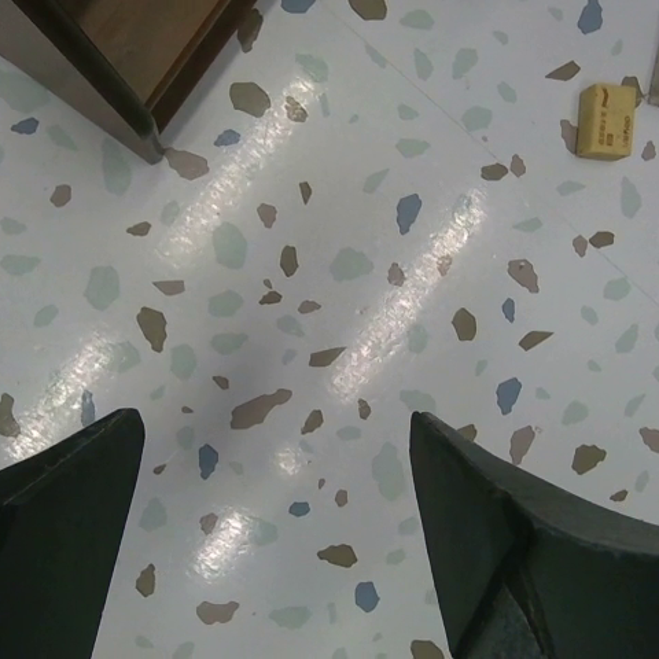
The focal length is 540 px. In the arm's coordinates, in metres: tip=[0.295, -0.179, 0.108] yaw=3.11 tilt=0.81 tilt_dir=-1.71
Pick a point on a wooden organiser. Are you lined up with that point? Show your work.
Wooden organiser: at (89, 47)
Going straight down, the gripper lands at: (258, 378)
Offset right in the picture ≈ -0.053 m
Offset up in the picture ≈ 0.107 m
Picture right, in the arm's axes = (cos(yaw), sin(yaw)) = (cos(3.11), sin(3.11)) = (-1.000, 0.032)
Picture up, in the arm's axes = (-sin(yaw), cos(yaw)) = (-0.032, -1.000)
Move = offset right × picture right + offset up × picture up = -0.053 × (-1.000, 0.032) + 0.107 × (-0.032, -1.000) = (0.050, -0.109) m
Goal = tip + move = (0.295, -0.179) + (0.050, -0.109) = (0.345, -0.288) m
Distance to move = √(0.050² + (-0.109)²) = 0.120 m
Lined up (within 0.02 m)? 0.120 ≥ 0.02, so no
